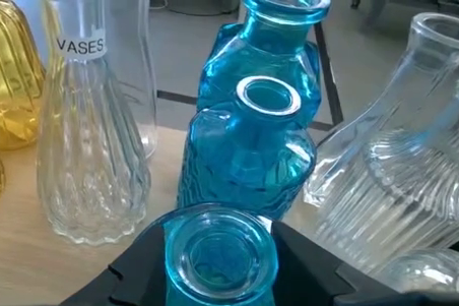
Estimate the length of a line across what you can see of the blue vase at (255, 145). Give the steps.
True size ≈ 6.0 cm
Opposite edges: (187, 137), (315, 153)
Size in the image = √((315 − 187)² + (153 − 137)²) = 129 px
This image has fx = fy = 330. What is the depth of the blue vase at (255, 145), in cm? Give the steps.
Distance from the camera = focal length × true size ÷ size in the image = 330 × 6.0 ÷ 129 = 15.3 cm
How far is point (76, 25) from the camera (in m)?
0.126
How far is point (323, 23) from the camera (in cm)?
276.5
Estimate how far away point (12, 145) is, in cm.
24.5
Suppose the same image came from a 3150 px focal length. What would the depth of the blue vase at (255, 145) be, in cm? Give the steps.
Distance from the camera = focal length × true size ÷ size in the image = 3150 × 6.0 ÷ 129 = 146.5 cm
